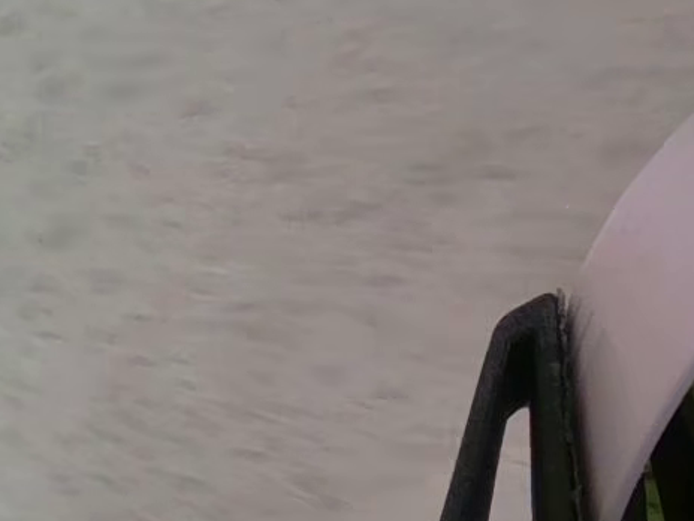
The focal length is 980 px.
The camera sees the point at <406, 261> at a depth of 6.0 inches.
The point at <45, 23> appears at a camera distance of 5.3 inches.
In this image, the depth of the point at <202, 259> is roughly 6.0 inches.
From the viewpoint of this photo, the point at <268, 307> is 6.1 inches away.
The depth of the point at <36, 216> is 5.8 inches.
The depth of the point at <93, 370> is 6.3 inches.
